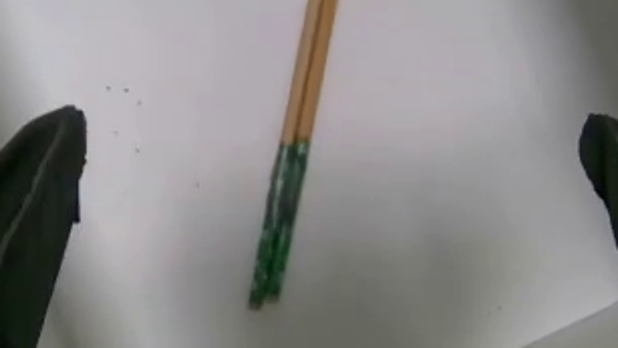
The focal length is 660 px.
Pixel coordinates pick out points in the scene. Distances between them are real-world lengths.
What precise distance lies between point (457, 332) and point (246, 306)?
92 millimetres

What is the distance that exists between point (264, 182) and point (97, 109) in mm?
78

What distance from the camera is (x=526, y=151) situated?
0.295 meters

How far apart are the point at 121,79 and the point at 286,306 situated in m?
0.121

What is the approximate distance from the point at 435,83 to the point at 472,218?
62mm

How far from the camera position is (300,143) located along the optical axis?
0.934 ft

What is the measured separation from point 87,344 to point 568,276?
21.2cm

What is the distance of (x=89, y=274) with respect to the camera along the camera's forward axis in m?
0.281

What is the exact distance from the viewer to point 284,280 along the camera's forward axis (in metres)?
0.286

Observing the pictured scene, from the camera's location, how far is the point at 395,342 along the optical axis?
0.944 ft

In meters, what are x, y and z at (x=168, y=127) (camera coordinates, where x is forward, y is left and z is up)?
(0.279, 0.060, 0.020)

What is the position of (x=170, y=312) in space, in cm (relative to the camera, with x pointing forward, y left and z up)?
(28.2, 6.0, -5.9)

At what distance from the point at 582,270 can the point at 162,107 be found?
198mm

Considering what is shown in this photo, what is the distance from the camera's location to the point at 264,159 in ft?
0.929

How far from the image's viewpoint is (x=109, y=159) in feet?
0.912

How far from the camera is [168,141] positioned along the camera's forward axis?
279mm

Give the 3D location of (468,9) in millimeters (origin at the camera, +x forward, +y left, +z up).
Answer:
(296, -72, 75)

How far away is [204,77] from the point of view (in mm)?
279
